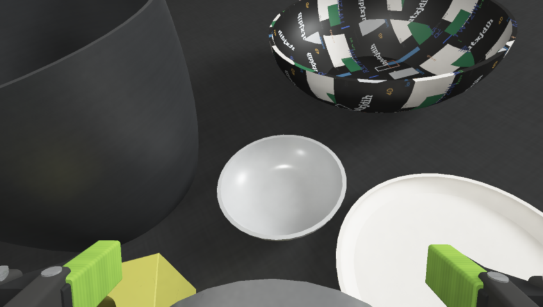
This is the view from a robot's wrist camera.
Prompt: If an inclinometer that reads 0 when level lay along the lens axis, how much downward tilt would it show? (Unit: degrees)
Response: 46

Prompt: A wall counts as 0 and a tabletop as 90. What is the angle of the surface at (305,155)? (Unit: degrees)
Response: 41

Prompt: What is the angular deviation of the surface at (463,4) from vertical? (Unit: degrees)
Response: 12

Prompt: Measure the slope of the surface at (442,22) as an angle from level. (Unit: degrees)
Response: 54

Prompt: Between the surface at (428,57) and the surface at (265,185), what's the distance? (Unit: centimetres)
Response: 25.9

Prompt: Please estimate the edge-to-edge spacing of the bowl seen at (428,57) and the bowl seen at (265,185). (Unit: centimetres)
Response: 4.0

